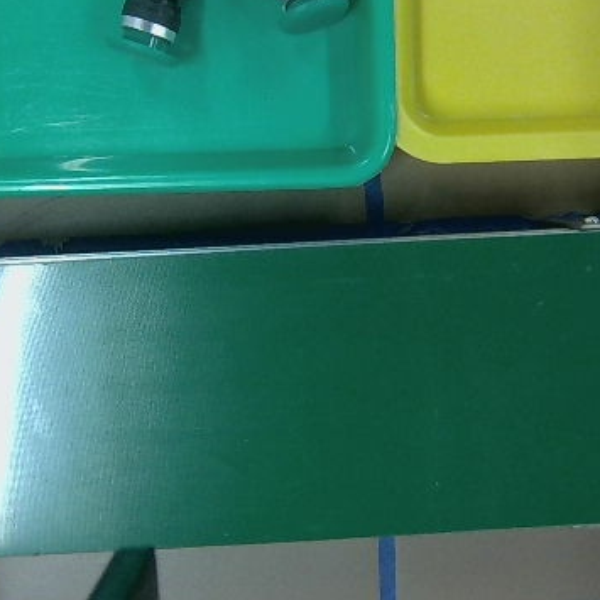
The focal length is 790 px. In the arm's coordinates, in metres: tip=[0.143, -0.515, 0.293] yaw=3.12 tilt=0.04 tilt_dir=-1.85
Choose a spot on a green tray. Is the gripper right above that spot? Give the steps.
Green tray: at (38, 100)
Spot straight below the gripper: (354, 362)
Offset right in the image ≈ -0.168 m
Offset up in the image ≈ 0.139 m
Image right, in the arm's axes = (cos(yaw), sin(yaw)) = (cos(3.12), sin(3.12)) = (-1.000, 0.022)
Image up, in the arm's axes = (-sin(yaw), cos(yaw)) = (-0.022, -1.000)
Move = offset right · image right + offset up · image up = -0.168 · (-1.000, 0.022) + 0.139 · (-0.022, -1.000) = (0.165, -0.143) m
Goal = tip + move = (0.143, -0.515) + (0.165, -0.143) = (0.308, -0.658) m
Length of the move = √(0.165² + (-0.143)²) = 0.218 m
Lined up (within 0.02 m)? 0.218 ≥ 0.02, so no
